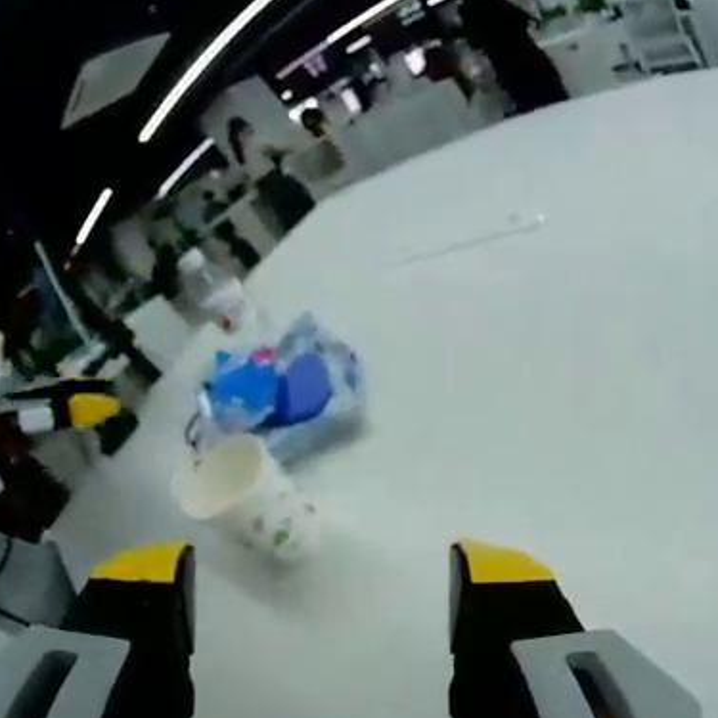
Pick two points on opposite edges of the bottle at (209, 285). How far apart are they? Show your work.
Physical size ≈ 12.6 cm
Endpoints: (181, 257), (250, 326)
Size in the image = √((250 - 181)² + (326 - 257)²) = 98 px
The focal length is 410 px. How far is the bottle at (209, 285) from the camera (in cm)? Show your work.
Depth = focal length × physical size / size in the image = 410 × 12.6 / 98 = 52.7 cm
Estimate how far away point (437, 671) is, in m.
0.15
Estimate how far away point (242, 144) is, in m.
3.25
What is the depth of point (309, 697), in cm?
17.5
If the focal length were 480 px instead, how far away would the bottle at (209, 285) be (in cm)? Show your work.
Depth = focal length × physical size / size in the image = 480 × 12.6 / 98 = 61.7 cm
